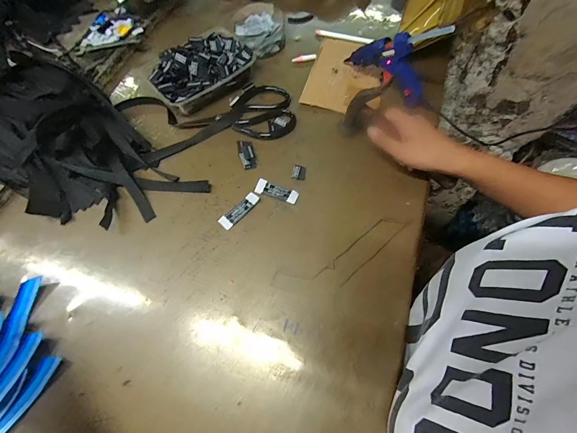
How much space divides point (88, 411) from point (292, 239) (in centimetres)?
29.4

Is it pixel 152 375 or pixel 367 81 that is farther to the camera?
pixel 367 81

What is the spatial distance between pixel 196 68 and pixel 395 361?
1.689ft

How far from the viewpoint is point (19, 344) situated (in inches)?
13.32

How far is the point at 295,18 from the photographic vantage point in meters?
0.596

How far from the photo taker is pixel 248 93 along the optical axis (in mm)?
504

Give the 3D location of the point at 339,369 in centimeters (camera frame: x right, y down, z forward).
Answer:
(5.8, 17.3, 33.5)

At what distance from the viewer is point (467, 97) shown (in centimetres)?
53.6

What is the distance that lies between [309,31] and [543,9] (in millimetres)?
355

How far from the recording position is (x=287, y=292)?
1.203 ft

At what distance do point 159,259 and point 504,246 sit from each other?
37.7 cm

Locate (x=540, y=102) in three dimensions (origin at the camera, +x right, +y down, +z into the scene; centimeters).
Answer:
(42.0, -19.1, 49.4)

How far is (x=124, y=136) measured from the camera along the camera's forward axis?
448 millimetres

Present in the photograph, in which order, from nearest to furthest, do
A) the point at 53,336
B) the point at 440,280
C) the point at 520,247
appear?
the point at 520,247
the point at 440,280
the point at 53,336

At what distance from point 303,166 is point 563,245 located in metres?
0.307

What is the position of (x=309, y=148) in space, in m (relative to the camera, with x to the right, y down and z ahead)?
(0.033, -0.106, 0.465)

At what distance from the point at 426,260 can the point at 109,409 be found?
51.2 cm

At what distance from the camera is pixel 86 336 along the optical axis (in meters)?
0.354

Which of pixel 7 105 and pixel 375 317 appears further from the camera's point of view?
pixel 7 105

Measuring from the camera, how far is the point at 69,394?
1.058 feet

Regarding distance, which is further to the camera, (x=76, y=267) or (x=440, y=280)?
(x=76, y=267)

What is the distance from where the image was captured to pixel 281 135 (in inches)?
18.61

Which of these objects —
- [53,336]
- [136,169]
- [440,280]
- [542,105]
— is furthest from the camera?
[542,105]
